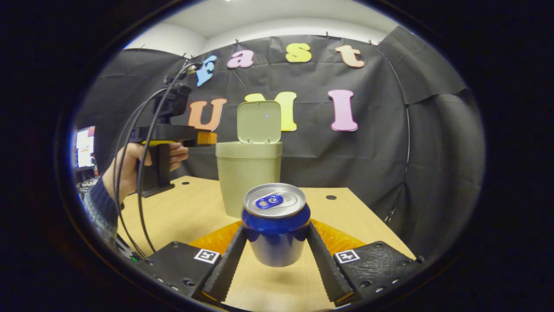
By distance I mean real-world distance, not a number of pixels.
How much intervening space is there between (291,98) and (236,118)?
39.1 centimetres

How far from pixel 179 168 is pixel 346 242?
1.206m

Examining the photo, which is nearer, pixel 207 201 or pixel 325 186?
pixel 207 201

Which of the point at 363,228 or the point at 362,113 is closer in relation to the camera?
the point at 363,228

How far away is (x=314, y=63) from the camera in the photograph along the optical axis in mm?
715

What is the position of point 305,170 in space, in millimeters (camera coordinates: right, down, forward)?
(158, 65, 820)

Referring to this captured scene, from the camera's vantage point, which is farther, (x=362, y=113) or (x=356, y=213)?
(x=362, y=113)

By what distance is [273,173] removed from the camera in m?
0.415

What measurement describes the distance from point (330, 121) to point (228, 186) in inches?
26.17

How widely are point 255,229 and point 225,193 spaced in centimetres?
38.2

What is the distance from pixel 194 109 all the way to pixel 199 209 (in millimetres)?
836

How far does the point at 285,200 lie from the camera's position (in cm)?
11.0

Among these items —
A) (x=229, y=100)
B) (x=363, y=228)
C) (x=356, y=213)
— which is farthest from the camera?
(x=229, y=100)

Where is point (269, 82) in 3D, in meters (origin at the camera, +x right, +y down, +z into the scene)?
(-0.067, -0.607, 0.803)

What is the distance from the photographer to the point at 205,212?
0.462 metres

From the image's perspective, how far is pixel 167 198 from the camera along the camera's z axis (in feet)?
1.671

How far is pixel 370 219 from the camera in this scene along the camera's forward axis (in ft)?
1.291

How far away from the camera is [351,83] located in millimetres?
659

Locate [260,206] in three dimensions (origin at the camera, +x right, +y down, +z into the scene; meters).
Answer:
(-0.015, 0.040, 0.102)

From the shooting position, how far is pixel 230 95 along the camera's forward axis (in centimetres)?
85.1

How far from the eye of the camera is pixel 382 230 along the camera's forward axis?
12.04 inches

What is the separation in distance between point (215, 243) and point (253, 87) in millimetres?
996

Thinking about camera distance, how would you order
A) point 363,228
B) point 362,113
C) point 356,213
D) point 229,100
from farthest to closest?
1. point 229,100
2. point 362,113
3. point 356,213
4. point 363,228
